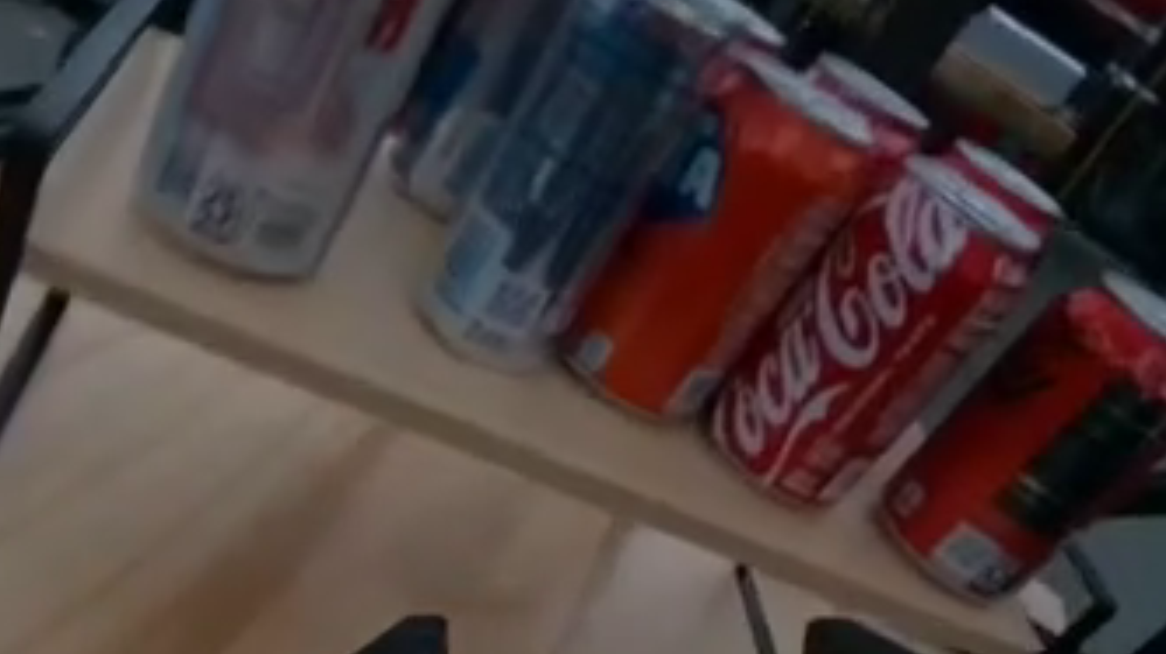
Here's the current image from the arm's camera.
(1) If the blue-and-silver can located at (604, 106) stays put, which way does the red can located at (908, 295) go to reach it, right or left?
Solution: left
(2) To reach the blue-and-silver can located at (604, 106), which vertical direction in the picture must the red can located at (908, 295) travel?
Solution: up
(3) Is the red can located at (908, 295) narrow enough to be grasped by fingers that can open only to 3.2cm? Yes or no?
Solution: no
